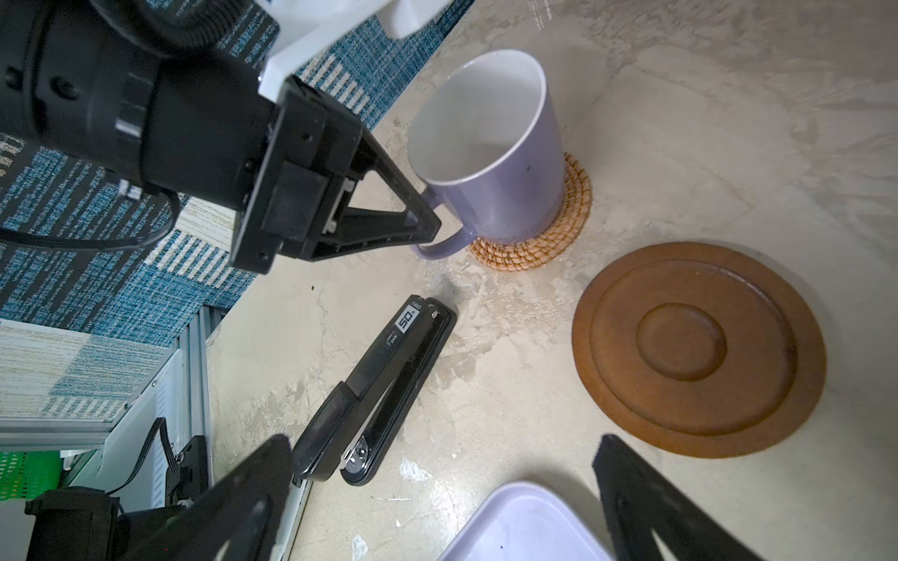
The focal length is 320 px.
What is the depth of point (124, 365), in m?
0.534
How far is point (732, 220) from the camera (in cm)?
18.7
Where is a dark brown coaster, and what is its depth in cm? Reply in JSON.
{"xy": [699, 349], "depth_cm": 17.0}
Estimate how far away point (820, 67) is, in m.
0.189
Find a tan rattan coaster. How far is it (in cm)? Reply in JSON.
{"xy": [548, 237], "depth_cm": 24.0}
